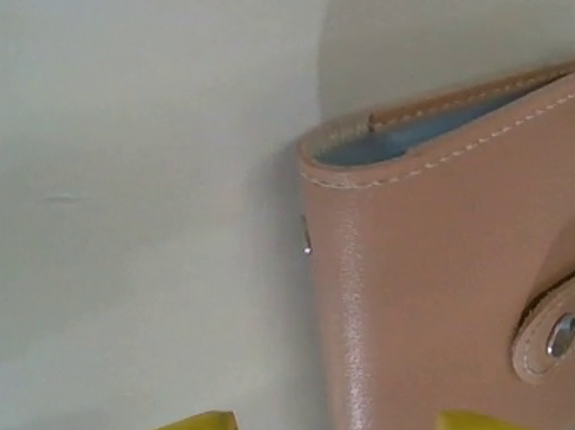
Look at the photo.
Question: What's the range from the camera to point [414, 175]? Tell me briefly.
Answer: 10cm or so.

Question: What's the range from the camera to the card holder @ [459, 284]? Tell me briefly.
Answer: 12cm or so.

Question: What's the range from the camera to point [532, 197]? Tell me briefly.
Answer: 12cm or so.

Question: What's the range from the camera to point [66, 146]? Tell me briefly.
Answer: 10cm or so.

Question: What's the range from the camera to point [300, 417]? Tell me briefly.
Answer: 14cm or so.

